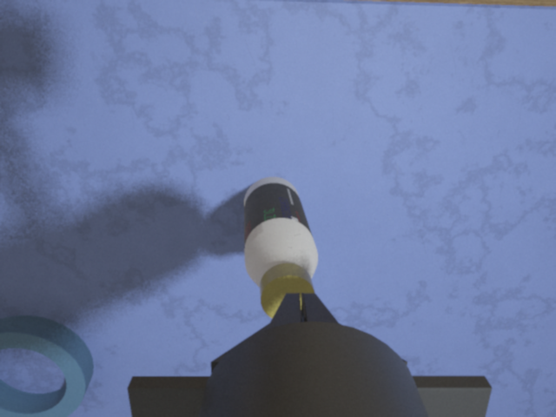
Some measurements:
### Could you work out the distance between the bottle at column 277, row 242 and pixel column 223, row 372 (millimetres)? Roughly is fine. Reply in plain English.
Roughly 143 millimetres.

### Check which of pixel column 426, row 165 and pixel column 510, row 358 is farther from the camera. Reply in plain English.
Pixel column 510, row 358, it's more distant.

### Checking: how far is the bottle at column 277, row 242 from my camera right now (millimetres)? Roughly is fine. Reply in plain English.
Around 254 millimetres.

